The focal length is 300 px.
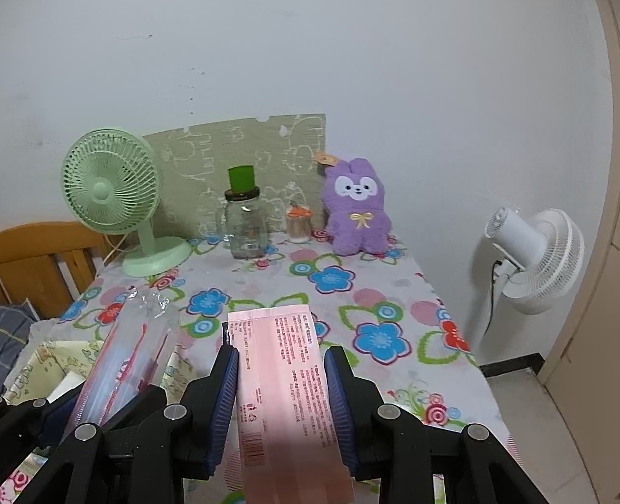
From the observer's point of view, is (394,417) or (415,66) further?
(415,66)

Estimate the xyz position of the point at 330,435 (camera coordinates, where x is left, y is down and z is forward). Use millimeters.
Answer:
(-9, 67, 96)

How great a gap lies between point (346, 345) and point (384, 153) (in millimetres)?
486

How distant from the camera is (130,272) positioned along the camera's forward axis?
1.926 ft

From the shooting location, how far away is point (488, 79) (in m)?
0.595

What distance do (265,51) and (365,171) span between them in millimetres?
358

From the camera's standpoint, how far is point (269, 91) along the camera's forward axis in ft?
2.002

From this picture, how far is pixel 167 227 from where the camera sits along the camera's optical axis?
0.732 m

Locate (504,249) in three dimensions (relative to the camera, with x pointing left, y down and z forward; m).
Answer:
(-0.482, -0.018, 0.634)

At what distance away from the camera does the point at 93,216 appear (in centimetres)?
46.7

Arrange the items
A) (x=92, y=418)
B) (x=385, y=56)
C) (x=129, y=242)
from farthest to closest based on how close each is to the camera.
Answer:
(x=129, y=242) > (x=385, y=56) > (x=92, y=418)

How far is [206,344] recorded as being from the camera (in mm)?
395

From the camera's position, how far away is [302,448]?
0.303 ft

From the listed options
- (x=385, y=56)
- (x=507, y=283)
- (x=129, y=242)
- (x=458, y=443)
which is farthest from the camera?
(x=129, y=242)

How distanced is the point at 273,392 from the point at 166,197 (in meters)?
0.712

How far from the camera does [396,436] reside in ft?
0.212

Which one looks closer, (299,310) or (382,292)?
(299,310)

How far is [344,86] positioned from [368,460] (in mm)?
702

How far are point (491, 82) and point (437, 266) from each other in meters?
0.554

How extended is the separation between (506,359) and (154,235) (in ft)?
4.740

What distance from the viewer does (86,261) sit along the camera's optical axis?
0.718 metres

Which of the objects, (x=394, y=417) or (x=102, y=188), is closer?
(x=394, y=417)

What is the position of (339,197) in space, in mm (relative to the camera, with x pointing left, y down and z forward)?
(-63, -115, 625)
